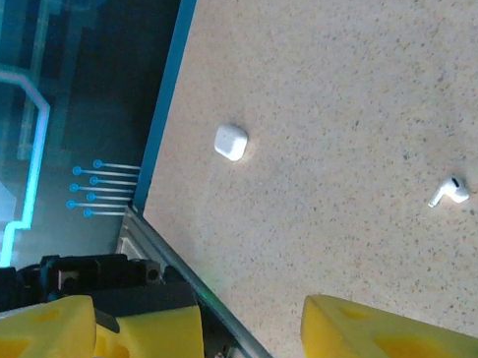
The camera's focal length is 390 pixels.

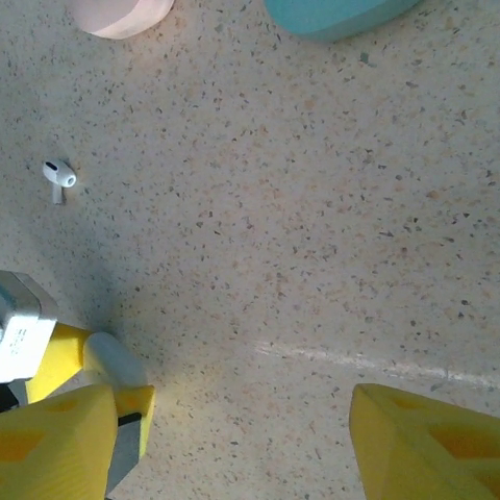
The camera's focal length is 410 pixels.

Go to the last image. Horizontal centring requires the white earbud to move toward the right.
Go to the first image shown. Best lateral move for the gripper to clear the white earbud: left.
